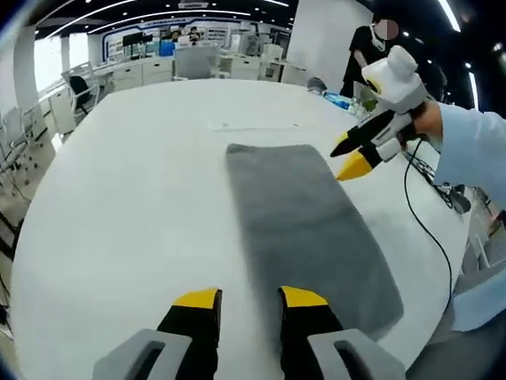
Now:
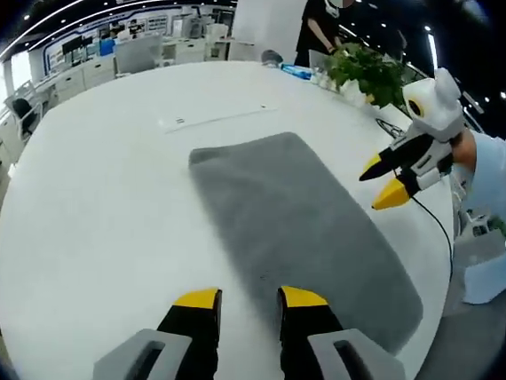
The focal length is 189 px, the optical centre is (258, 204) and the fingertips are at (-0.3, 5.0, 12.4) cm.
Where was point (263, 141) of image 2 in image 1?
[286, 148]
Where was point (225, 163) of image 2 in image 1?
[253, 158]
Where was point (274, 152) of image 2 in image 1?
[293, 156]
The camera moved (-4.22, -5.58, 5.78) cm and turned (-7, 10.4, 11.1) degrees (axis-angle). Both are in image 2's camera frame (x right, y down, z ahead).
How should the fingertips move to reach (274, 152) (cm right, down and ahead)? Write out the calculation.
Match in image 1: (293, 156)
Lens distortion: small
Corrected for the turn = (293, 156) rotated by (7, -10.4, -11.1) degrees = (247, 129)
Shift in x = 247 - 274 = -27 px
Pixels from centre = 247 - 258 = -11 px
Depth = (focal length * move right - pixels from centre * move ahead) / shift = (189 * (-4.22) - (-11) * 5.78) / (-27) = (-797.58 - (-63.58)) / (-27) = -734 / (-27) = 27.2 cm
Right of the camera ≈ 2.4 cm
Down from the camera ≈ -7.7 cm
Offset = (right, down, depth) - fingertips = (2.4, -7.7, 27.2) - (-0.3, 5.0, 12.4) = (2.7, -12.7, 14.8) cm
Would closing now pinch that exact spot? no
